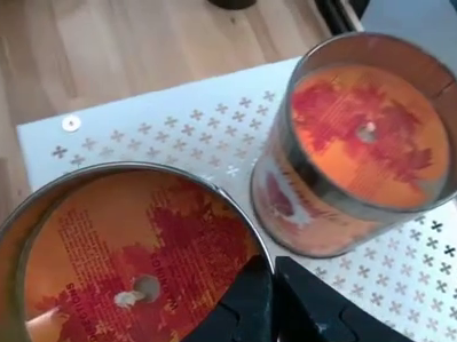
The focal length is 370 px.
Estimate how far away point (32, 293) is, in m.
0.120
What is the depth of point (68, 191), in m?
0.119
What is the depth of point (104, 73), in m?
0.398
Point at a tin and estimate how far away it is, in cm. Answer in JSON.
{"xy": [368, 159], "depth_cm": 14.7}
